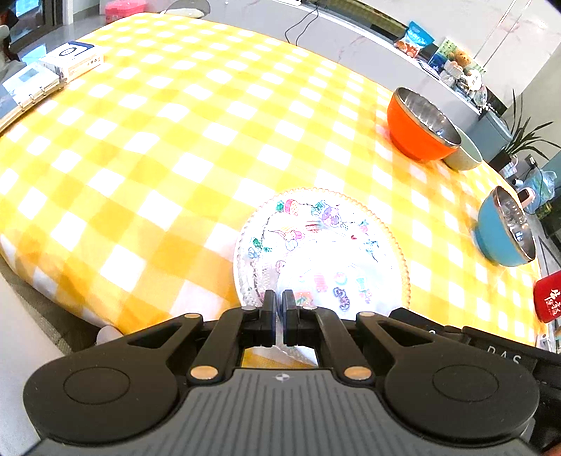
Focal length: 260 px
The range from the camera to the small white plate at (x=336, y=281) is 18.3 cm.
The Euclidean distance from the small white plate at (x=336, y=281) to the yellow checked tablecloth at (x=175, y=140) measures 19.5 cm.
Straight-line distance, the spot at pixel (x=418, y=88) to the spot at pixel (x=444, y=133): 134.9 cm.
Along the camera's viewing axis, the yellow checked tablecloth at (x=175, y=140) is 22.8 cm out.
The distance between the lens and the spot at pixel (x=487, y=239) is 27.4 cm.
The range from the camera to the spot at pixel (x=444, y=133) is 32.5 cm.
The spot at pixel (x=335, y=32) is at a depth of 116.8 cm.
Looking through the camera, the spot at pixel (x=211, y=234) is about 19.4 cm away.
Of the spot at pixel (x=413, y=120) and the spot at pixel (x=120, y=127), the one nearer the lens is the spot at pixel (x=120, y=127).
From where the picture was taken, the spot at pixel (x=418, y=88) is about 127.4 cm away.
